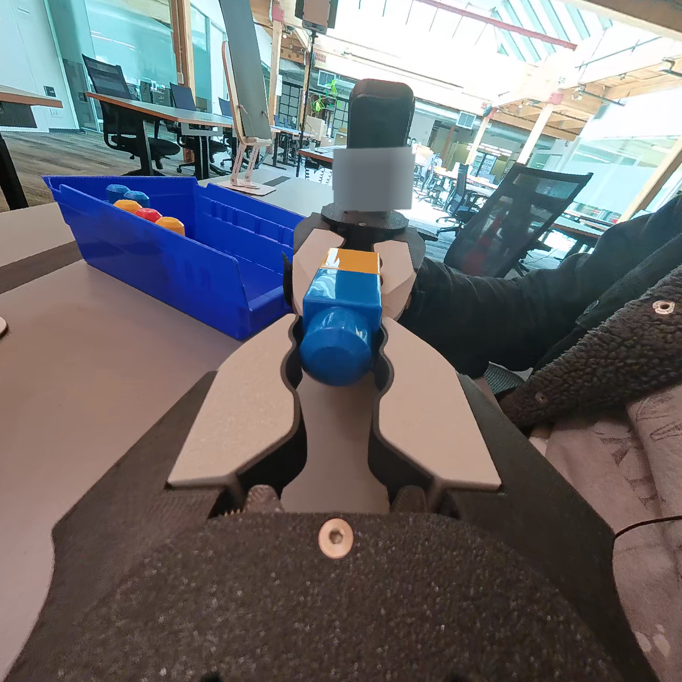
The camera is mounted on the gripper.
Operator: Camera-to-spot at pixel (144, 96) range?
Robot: 460.1 cm
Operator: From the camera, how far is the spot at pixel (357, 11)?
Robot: 479.8 cm
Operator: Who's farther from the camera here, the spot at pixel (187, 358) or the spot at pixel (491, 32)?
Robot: the spot at pixel (491, 32)
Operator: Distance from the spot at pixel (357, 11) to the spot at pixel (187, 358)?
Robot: 716.3 cm
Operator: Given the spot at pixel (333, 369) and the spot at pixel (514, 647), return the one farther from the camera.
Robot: the spot at pixel (333, 369)
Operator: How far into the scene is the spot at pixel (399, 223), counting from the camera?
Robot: 23.2 cm
